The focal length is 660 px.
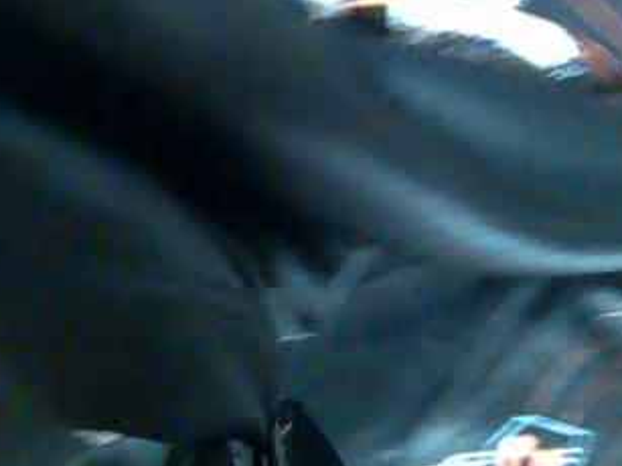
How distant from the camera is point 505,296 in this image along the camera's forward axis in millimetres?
171

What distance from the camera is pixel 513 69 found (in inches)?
6.46

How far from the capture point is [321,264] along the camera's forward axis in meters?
0.147

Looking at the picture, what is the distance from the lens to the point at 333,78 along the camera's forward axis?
5.51 inches

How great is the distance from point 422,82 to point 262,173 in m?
0.045

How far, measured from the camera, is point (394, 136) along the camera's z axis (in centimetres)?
14.9

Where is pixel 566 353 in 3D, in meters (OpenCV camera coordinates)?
(0.068, 0.032, 0.182)

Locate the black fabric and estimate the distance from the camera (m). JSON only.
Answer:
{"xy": [120, 300], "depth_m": 0.123}

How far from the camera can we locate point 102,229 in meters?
0.121

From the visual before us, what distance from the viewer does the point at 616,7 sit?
0.580 ft

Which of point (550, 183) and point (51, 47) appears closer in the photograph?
point (51, 47)

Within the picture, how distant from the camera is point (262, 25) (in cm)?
13.1

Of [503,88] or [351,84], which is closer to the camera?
[351,84]

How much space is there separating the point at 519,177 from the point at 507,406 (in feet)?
0.191

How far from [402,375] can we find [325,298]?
2.8 centimetres

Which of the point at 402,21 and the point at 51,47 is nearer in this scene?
the point at 51,47

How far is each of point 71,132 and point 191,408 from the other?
5.5 centimetres

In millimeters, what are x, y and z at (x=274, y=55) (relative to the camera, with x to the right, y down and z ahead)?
(-8, -36, 132)
